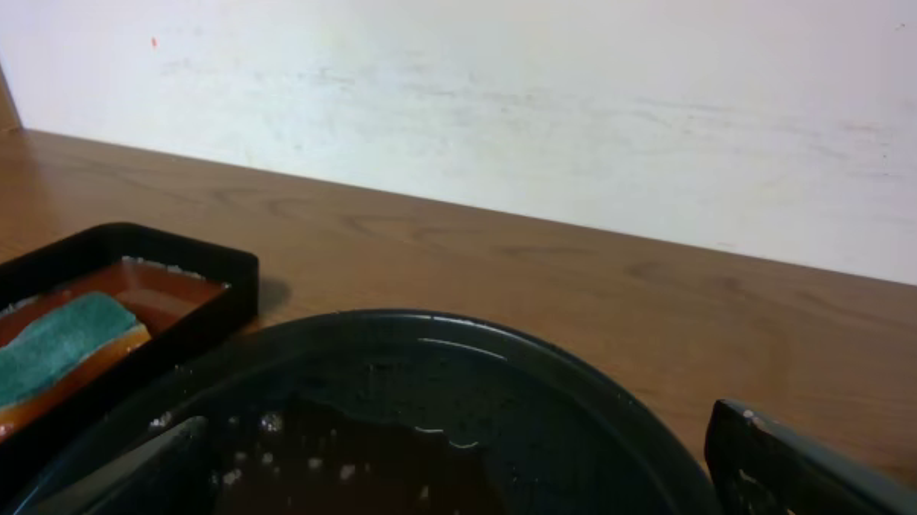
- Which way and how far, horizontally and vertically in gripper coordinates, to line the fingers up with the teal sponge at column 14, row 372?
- Shift 27.1 cm to the left and 11.4 cm down.
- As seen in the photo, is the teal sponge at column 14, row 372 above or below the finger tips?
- In the photo, the teal sponge at column 14, row 372 is above the finger tips.
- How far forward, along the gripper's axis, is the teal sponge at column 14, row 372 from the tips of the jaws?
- Roughly 17.6 cm ahead of the tips.
